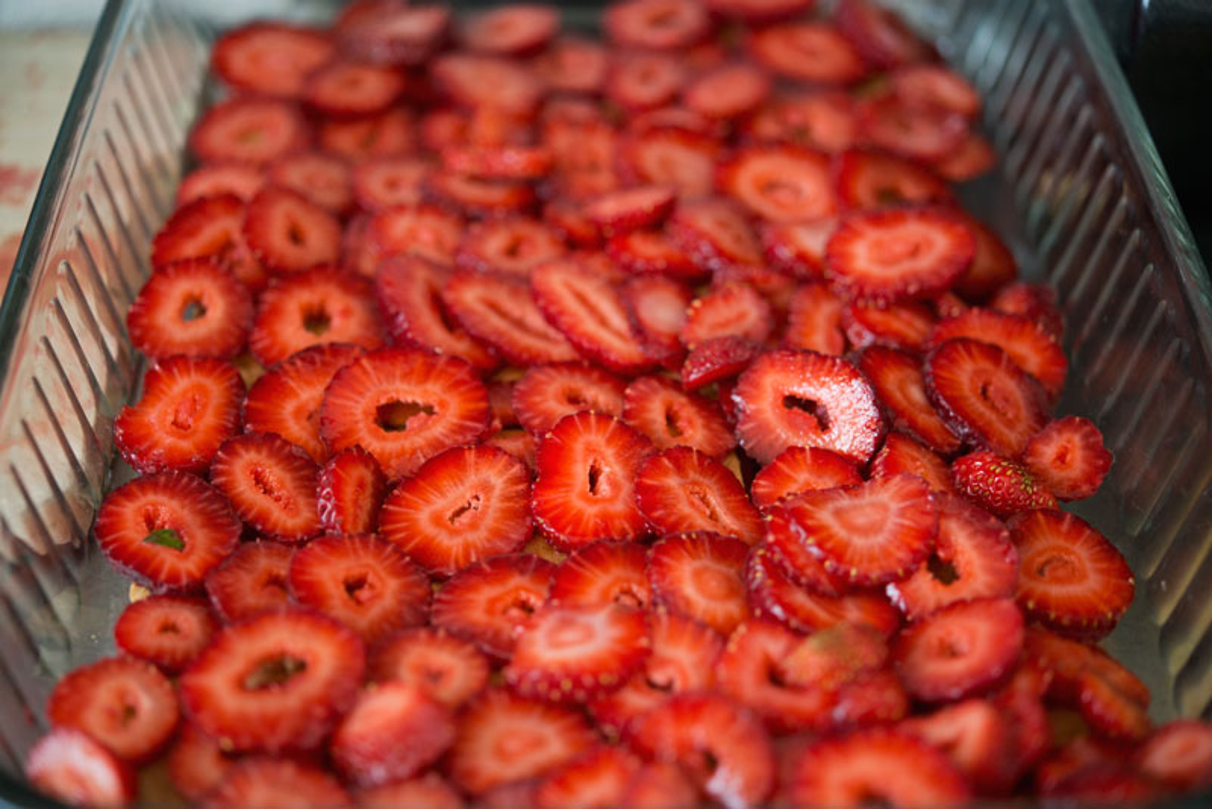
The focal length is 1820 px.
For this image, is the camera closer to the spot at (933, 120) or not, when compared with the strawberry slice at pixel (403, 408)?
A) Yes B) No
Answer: B)
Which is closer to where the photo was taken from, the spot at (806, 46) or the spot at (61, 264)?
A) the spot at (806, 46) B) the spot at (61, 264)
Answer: B)
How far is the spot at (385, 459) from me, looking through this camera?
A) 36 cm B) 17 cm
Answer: A)
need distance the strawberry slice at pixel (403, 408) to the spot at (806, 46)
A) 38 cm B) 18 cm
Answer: B)
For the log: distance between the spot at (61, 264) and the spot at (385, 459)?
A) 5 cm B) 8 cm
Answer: B)
